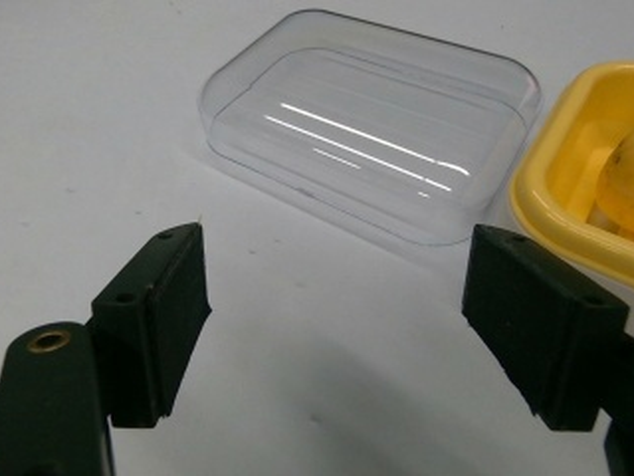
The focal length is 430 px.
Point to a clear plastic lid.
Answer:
(375, 119)

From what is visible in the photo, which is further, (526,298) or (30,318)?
(30,318)

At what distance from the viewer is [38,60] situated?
245mm

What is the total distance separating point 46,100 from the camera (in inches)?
8.73

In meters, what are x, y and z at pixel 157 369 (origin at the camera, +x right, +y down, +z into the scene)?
(-0.026, 0.021, 0.068)

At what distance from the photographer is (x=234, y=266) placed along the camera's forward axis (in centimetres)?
15.7

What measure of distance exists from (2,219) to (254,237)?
0.109 metres

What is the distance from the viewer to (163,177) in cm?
18.4

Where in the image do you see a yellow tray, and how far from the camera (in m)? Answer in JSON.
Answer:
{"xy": [575, 199], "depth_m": 0.156}

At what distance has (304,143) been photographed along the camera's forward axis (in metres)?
0.193

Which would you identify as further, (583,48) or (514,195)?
(583,48)

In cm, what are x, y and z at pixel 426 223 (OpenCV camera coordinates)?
(4.1, -0.6, 16.5)

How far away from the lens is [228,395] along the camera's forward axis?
130 millimetres

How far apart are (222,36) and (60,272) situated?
16.6 cm

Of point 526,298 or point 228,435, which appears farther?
point 228,435

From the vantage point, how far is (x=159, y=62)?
23.7 centimetres

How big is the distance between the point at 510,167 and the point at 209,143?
131 mm

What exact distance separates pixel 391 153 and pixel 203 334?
4.23 inches

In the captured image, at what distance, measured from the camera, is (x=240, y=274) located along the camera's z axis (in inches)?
6.08
